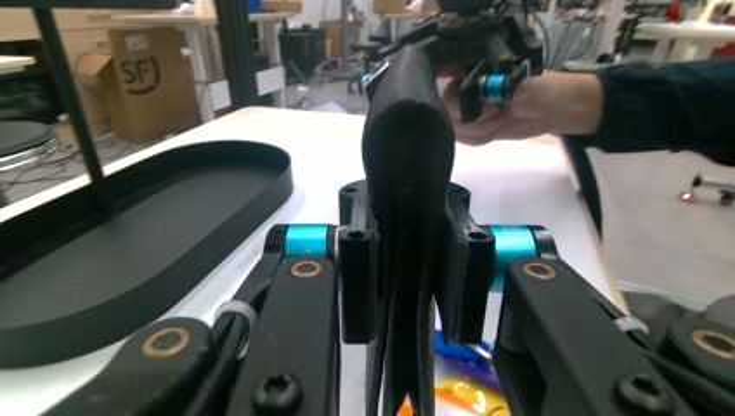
What's the spatial distance between the wallet at (408, 148) and the point at (160, 113), in centimetres? Round it.
269
camera to the wallet at (408, 148) distance pls
(in centimetres) Round it.
8
Camera-to-point at (224, 208) range, in centimetres? Round it.
36
Is the gap between the camera and the point at (59, 342) smaller than 12 cm? Answer yes or no.
No
What's the depth to the point at (160, 113), in centimetres? Round it.
235
Measure the point at (224, 208) to the point at (80, 21), straight line. (in centimetres) Round it.
258
Compare the depth of the point at (569, 196) and the point at (437, 163). Which is farther?
point at (569, 196)
So how far away from us is the point at (80, 21) in this picture, in centimetres? Round it.
215
